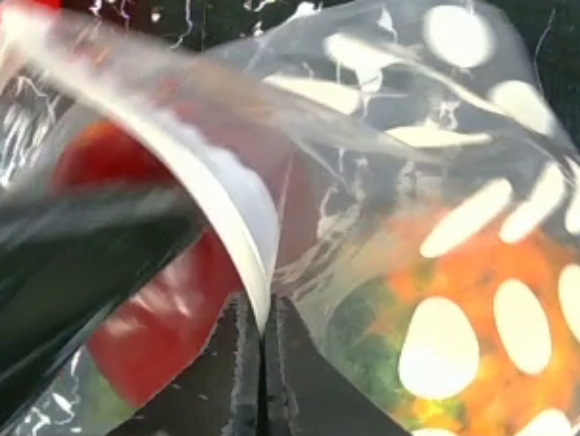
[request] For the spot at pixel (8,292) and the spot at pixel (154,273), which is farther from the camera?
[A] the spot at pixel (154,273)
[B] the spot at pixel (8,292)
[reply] A
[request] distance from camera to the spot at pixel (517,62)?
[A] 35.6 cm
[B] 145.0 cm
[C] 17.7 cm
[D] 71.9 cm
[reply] A
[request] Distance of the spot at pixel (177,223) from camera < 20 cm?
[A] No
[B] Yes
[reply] B
